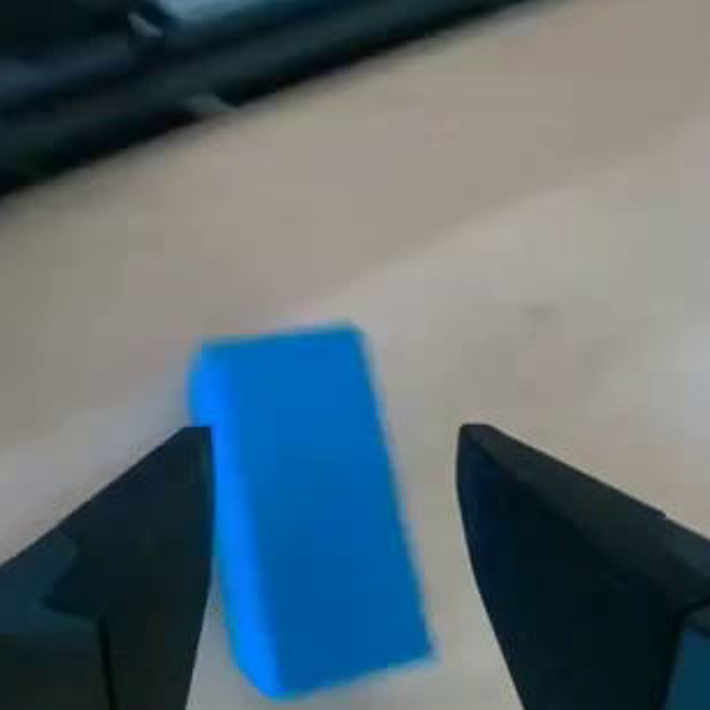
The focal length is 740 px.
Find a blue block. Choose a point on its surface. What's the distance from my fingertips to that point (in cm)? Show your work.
Where the fingertips would meet: pixel (345, 468), depth ~ 10.9 cm
Blue block: pixel (325, 618), depth ~ 10.8 cm
Forward = object depth - fingertip depth = 10.8 - 10.9 = -0.1 cm
Right of the fingertips ~ -0.3 cm
Down from the fingertips ~ 2.2 cm
Total distance = sqrt(forward**2 + right**2 + down**2) = sqrt((-0.1)**2 + (-0.3)**2 + 2.2**2) = 2.2 cm
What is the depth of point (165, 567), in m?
0.072
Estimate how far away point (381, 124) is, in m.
0.185
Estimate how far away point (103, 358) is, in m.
0.154
